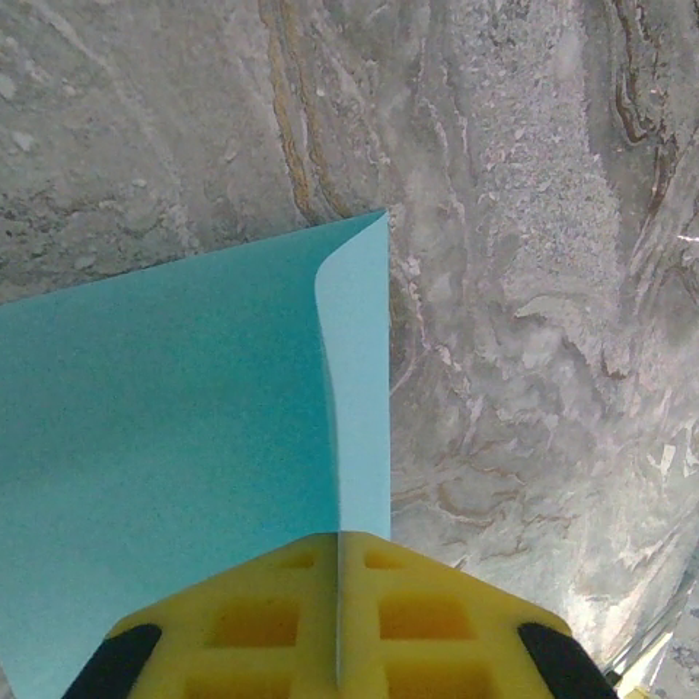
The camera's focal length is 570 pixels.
In this image, how far are the gripper's fingertips from the paper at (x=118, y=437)? about 4.4 centimeters
